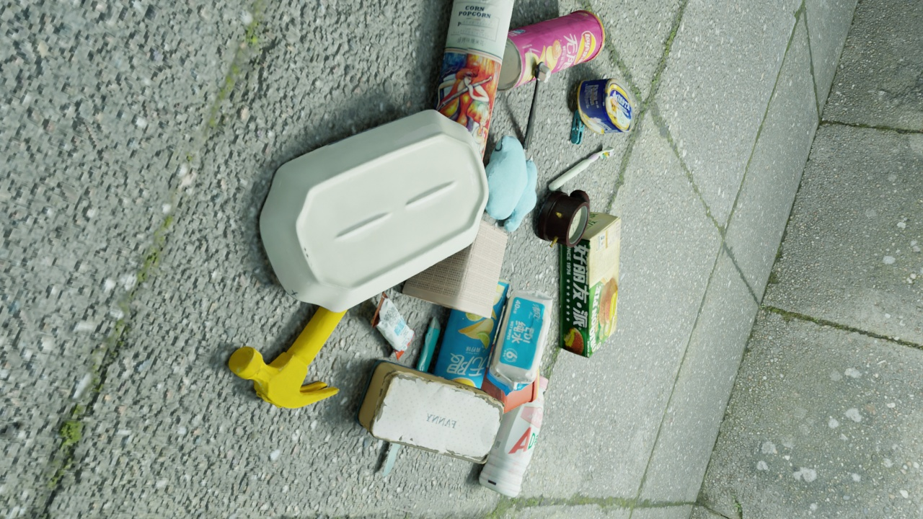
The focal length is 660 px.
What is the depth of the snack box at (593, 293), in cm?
117.6
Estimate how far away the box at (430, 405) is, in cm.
80.4
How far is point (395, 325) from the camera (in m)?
0.77
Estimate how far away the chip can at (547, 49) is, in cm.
86.7
